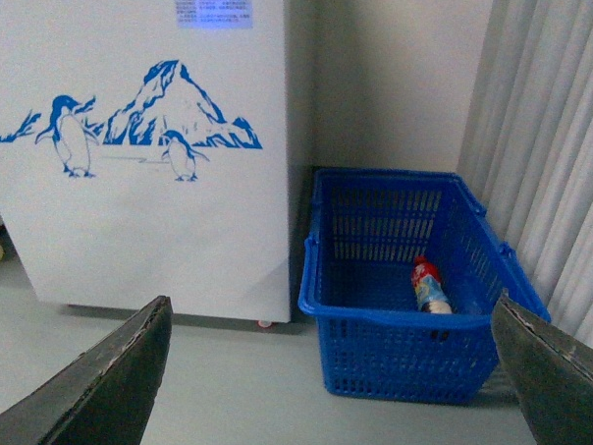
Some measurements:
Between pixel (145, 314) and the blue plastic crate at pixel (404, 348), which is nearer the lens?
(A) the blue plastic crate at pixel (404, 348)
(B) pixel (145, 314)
B
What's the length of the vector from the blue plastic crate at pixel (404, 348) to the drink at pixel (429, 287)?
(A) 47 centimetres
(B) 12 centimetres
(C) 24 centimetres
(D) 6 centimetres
C
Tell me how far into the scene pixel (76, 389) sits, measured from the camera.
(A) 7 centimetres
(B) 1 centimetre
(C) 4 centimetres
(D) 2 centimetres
A
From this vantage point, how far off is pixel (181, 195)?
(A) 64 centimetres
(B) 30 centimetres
A
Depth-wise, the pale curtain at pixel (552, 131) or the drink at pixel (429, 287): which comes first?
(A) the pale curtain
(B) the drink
A
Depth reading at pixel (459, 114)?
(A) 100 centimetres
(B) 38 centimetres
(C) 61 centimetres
A
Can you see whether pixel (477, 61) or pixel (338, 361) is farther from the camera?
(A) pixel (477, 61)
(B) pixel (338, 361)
A
